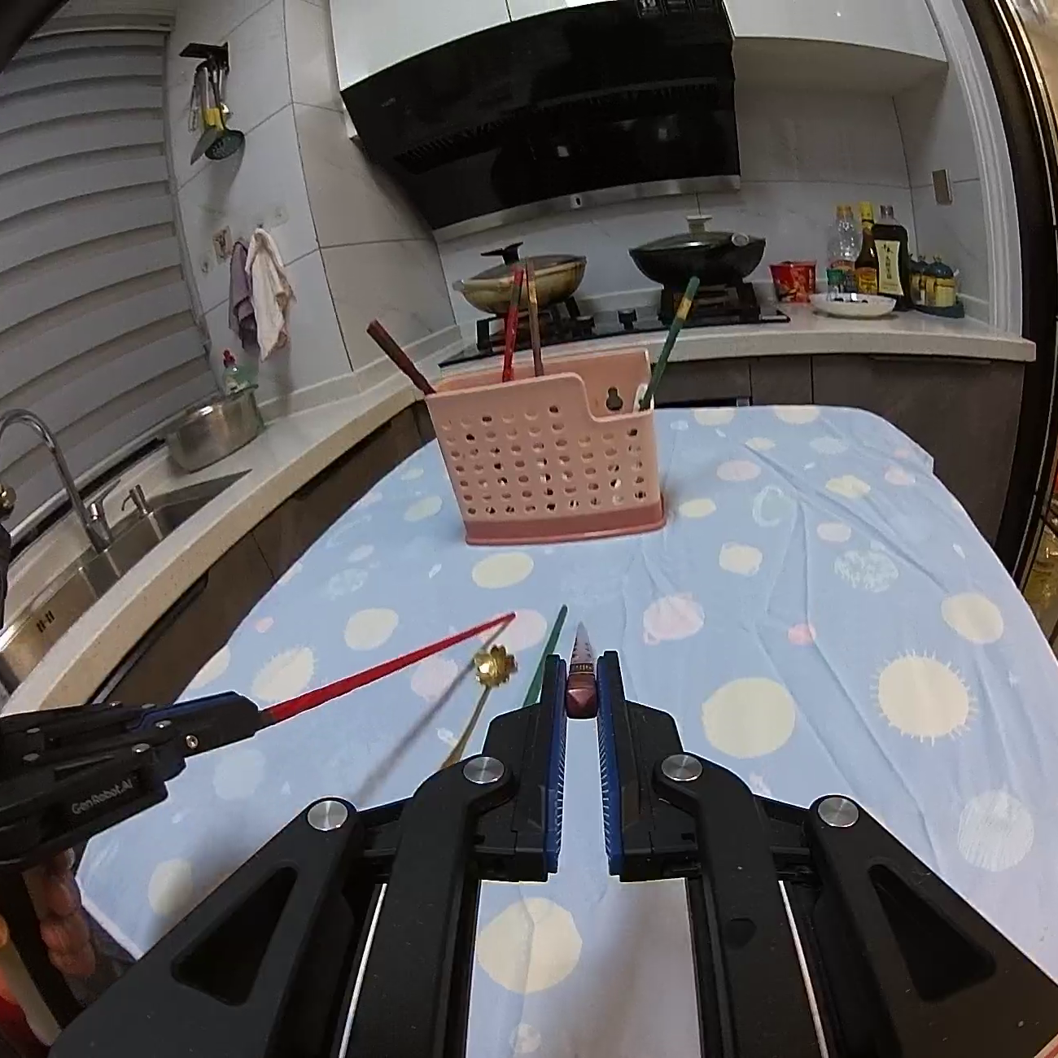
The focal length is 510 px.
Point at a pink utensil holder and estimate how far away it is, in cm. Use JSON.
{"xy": [541, 465], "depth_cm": 41.3}
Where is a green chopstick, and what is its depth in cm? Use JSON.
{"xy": [686, 303], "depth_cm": 37.8}
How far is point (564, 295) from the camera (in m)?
1.112
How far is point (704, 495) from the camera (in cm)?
46.8
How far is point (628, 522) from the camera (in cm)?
43.7
